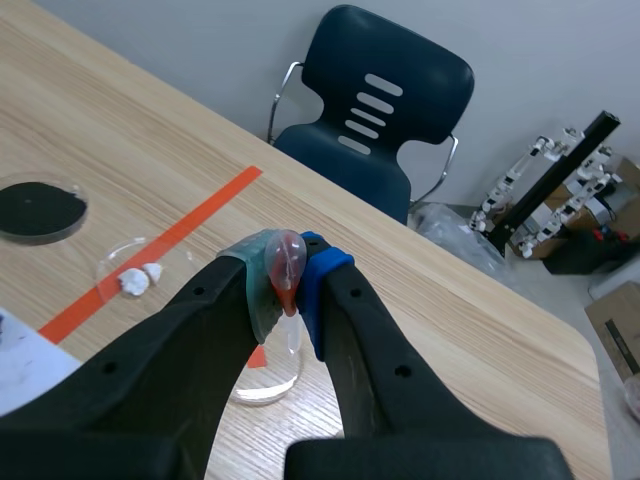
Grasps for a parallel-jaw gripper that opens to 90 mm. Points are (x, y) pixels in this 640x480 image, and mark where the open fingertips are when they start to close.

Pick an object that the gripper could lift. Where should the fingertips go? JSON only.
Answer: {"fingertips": [[122, 257], [146, 315]]}

